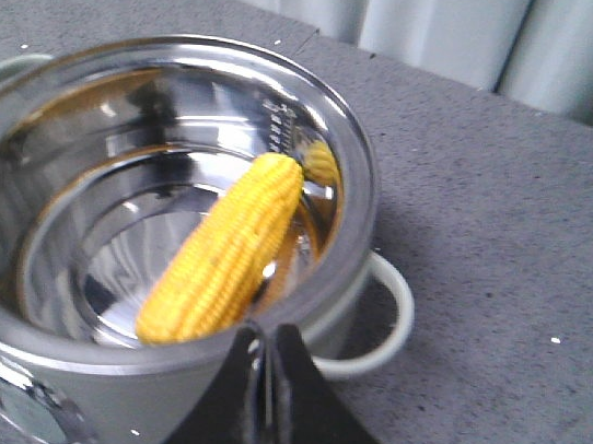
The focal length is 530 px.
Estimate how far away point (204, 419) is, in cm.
7.9
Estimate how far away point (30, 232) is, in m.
0.342
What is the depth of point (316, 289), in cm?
24.4
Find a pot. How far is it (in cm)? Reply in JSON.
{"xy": [61, 197], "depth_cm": 36.8}
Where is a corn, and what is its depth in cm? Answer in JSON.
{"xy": [208, 285], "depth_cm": 28.8}
